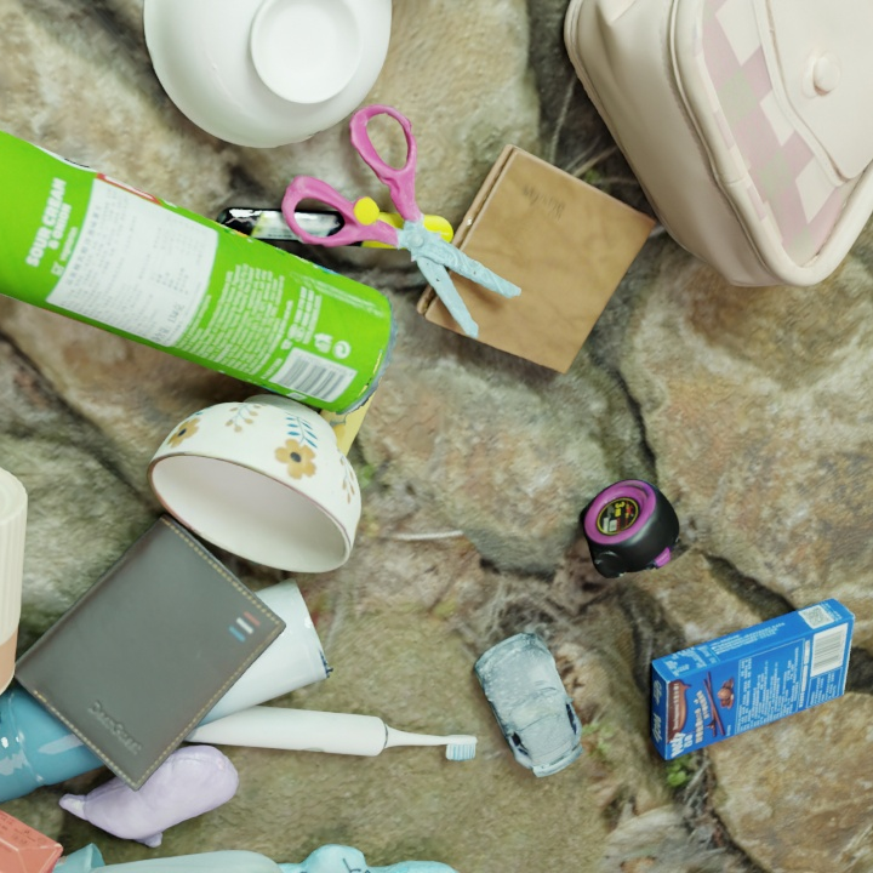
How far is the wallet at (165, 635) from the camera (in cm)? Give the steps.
Edge pixels: (227, 569), (71, 730)
Physical span across the line of sight ≈ 12.4 cm
Span in pixels = √((227 - 71)² + (730 - 569)²) = 224 px
Focal length ≈ 1110 px
Depth = focal length · physical span / span in pixels = 1110 · 12.4 / 224 = 61.4 cm
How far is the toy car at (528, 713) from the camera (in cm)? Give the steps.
Edge pixels: (502, 640), (562, 768)
Physical span across the line of sight ≈ 9.9 cm
Span in pixels = √((562 - 502)² + (768 - 640)²) = 141 px
Depth = focal length · physical span / span in pixels = 1110 · 9.9 / 141 = 77.9 cm
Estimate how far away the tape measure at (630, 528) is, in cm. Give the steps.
Edge pixels: (581, 526), (679, 526)
Physical span across the line of sight ≈ 6.2 cm
Span in pixels = 679 - 581 = 98 px
Depth = focal length · physical span / span in pixels = 1110 · 6.2 / 98 = 70.2 cm
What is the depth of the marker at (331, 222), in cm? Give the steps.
Edge pixels: (219, 222), (453, 230)
Physical span across the line of sight ≈ 12.0 cm
Span in pixels = √((453 - 219)² + (230 - 222)²) = 234 px
Depth = focal length · physical span / span in pixels = 1110 · 12.0 / 234 = 56.9 cm
